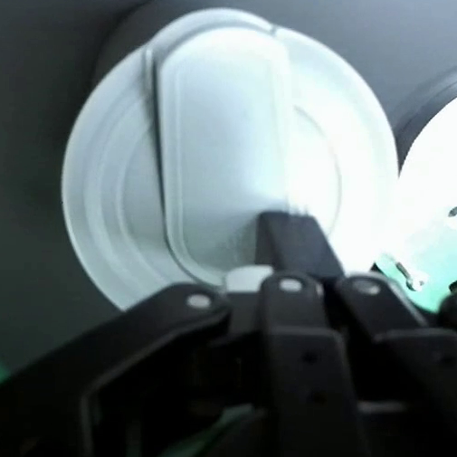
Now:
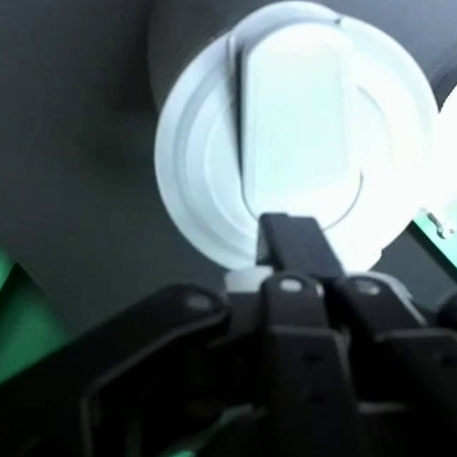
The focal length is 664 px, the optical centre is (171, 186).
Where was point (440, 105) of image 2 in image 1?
[405, 151]
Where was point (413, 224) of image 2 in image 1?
[380, 273]
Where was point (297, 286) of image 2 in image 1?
on the gripper
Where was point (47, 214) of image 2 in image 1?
out of view
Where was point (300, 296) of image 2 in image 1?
on the gripper
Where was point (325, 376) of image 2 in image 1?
on the gripper
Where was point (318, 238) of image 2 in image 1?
on the gripper
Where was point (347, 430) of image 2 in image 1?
on the gripper
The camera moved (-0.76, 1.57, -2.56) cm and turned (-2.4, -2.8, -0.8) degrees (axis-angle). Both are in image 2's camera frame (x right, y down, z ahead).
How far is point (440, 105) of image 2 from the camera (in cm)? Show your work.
Same point in image 1: (405, 151)
Lens distortion: small
Corrected for the turn = (405, 151) rotated by (2.4, 2.8, 0.8) degrees = (444, 126)
Disparity in y = 126 − 105 = 21 px
Pixels from centre = 126 − 186 = -60 px
Depth = (focal length × move down − pixels from centre × move ahead) / disparity = (664 × 1.57 − (-60) × (-2.56)) / 21 = (1042.48 − 153.6) / 21 = 888.88 / 21 = 42.3 cm
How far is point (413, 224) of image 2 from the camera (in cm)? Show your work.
Same point in image 1: (380, 273)
Lens distortion: small
Corrected for the turn = (380, 273) rotated by (2.4, 2.8, 0.8) degrees = (414, 249)
Disparity in y = 249 − 224 = 25 px
Pixels from centre = 249 − 186 = 63 px
Depth = (focal length × move down − pixels from centre × move ahead) / disparity = (664 × 1.57 − 63 × (-2.56)) / 25 = (1042.48 − (-161.28)) / 25 = 1203.76 / 25 = 48.2 cm
